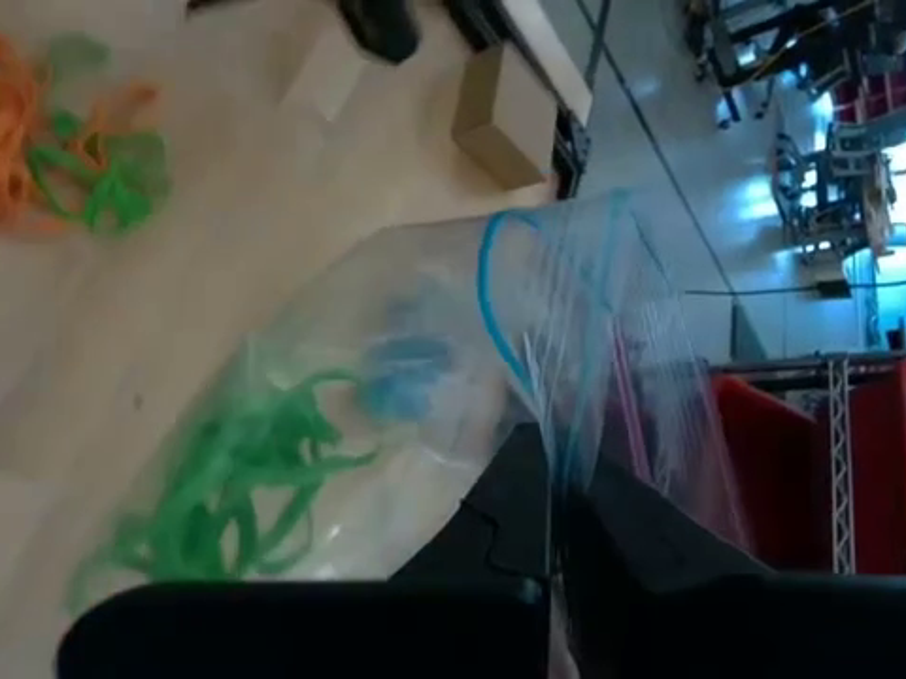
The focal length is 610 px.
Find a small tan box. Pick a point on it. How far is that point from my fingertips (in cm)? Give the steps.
Where the fingertips would meet: at (544, 444), depth ~ 10.9 cm
Small tan box: at (504, 121), depth ~ 61.0 cm
Forward = object depth - fingertip depth = 61.0 - 10.9 = 50.1 cm
Right of the fingertips ~ 0.9 cm
Down from the fingertips ~ -23.7 cm
Total distance = sqrt(forward**2 + right**2 + down**2) = sqrt(50.1**2 + 0.9**2 + (-23.7)**2) = 55.4 cm
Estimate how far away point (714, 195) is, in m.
4.322
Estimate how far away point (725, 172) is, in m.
4.573
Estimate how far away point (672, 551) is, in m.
0.061
